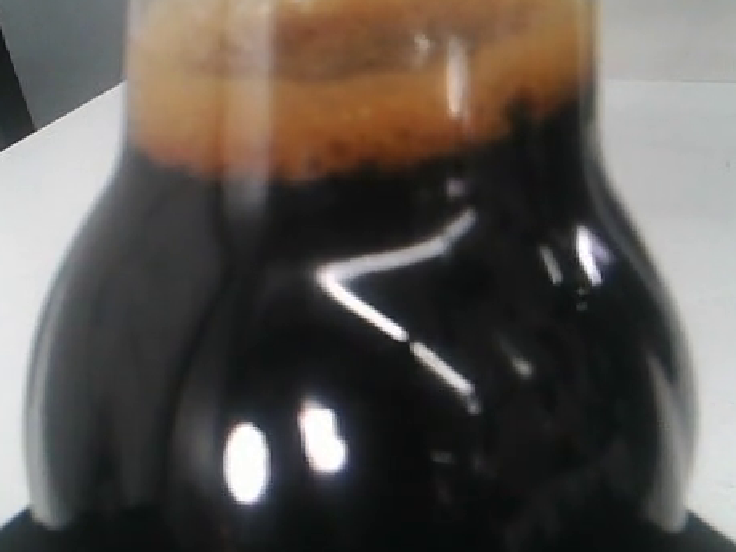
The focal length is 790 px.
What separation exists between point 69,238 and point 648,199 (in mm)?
321

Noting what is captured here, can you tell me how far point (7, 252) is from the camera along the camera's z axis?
438mm

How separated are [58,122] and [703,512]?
0.515 m

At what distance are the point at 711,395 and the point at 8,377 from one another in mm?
290

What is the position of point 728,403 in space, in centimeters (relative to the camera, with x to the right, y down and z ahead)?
(13.1, 4.6, 29.3)

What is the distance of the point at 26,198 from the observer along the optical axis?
49.3 cm

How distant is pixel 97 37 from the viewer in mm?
1046

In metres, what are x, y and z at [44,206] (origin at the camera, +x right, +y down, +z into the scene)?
(-0.198, -0.043, 0.480)

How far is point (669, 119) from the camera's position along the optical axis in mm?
513

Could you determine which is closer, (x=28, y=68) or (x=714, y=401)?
(x=714, y=401)

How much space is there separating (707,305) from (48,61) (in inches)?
34.87

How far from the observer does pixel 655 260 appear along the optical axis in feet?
1.240

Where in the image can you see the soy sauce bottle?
[358,337]

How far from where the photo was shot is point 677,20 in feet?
2.220

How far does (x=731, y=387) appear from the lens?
300 mm

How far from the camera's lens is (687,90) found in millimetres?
550
